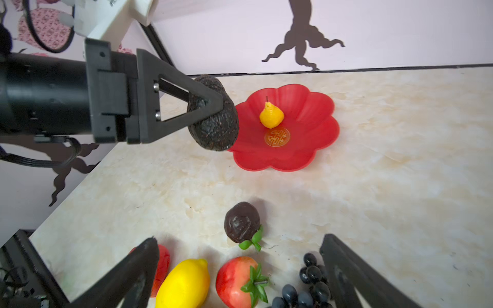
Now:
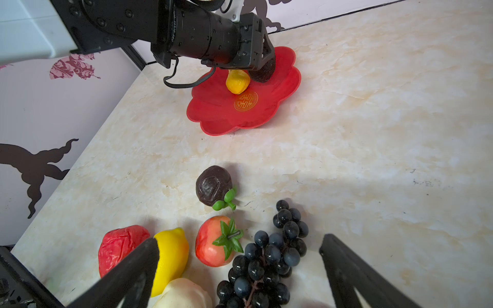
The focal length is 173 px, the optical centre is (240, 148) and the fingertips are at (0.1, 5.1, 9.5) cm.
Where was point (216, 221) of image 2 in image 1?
[244, 263]
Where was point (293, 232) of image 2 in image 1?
[324, 295]
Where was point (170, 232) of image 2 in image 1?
[195, 263]
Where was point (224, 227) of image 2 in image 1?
[252, 273]
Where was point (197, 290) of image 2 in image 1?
out of view
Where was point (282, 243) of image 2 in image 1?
[311, 305]
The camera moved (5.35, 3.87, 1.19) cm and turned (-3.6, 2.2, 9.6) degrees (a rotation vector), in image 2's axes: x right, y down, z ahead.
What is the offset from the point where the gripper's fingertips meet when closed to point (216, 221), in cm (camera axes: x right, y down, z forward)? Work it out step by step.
Same point in image 1: (244, 263)
Lens distortion: small
Corrected for the turn = (244, 263) rotated by (3.6, -2.2, -9.6) degrees = (255, 246)
Shift in x = 255 - 216 = 39 px
Pixels from centre = 255 - 240 = 15 px
Depth = (focal length * move right - pixels from centre * move ahead) / shift = (173 * 5.35 - 15 * 1.19) / 39 = (925.55 - 17.85) / 39 = 907.7 / 39 = 23.3 cm
Right of the camera ~ -3.2 cm
Down from the camera ~ 9.2 cm
Offset = (right, down, depth) - fingertips = (-3.2, 9.2, 23.3) - (0.1, 5.1, 9.5) = (-3.3, 4.1, 13.8) cm
Would closing now pinch that exact spot? no
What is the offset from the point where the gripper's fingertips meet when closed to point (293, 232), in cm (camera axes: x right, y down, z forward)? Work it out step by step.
Same point in image 1: (324, 295)
Lens distortion: small
Corrected for the turn = (324, 295) rotated by (3.6, -2.2, -9.6) degrees = (333, 261)
Shift in x = 333 - 293 = 40 px
Pixels from centre = 333 - 240 = 93 px
Depth = (focal length * move right - pixels from centre * move ahead) / shift = (173 * 5.35 - 93 * 1.19) / 40 = (925.55 - 110.67) / 40 = 814.88 / 40 = 20.4 cm
Right of the camera ~ 6.4 cm
Down from the camera ~ 9.3 cm
Offset = (right, down, depth) - fingertips = (6.4, 9.3, 20.4) - (0.1, 5.1, 9.5) = (6.3, 4.2, 10.9) cm
Would closing now pinch that exact spot? no
